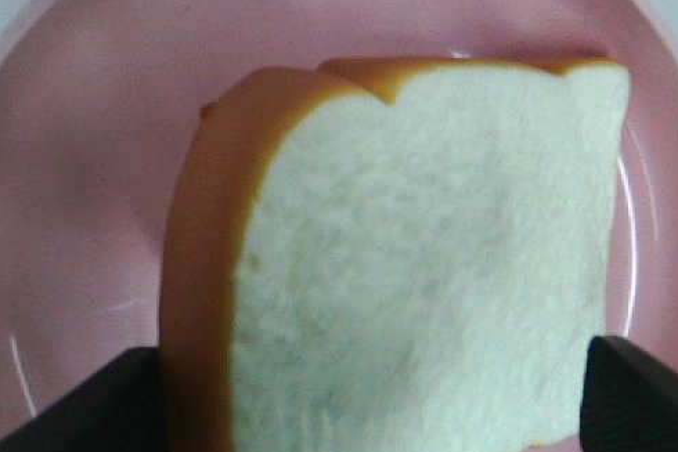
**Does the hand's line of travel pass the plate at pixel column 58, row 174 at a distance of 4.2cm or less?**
no

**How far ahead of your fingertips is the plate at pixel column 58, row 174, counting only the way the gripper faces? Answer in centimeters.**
5.0cm

